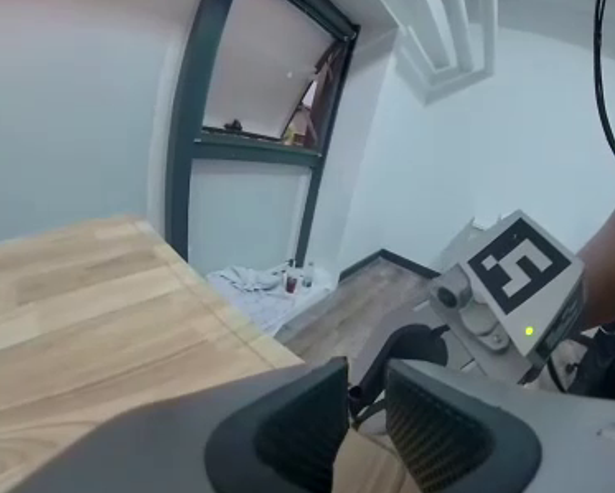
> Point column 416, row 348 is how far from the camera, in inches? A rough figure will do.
Depth: 7 inches.
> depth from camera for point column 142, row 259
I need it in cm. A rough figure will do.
Around 45 centimeters.
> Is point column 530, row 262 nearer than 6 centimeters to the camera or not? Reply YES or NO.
NO
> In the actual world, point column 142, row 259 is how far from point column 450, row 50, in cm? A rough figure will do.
Roughly 261 centimeters in a straight line.
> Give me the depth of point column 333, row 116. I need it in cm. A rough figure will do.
Estimated at 158 centimeters.
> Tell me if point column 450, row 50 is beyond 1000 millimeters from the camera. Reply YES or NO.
YES
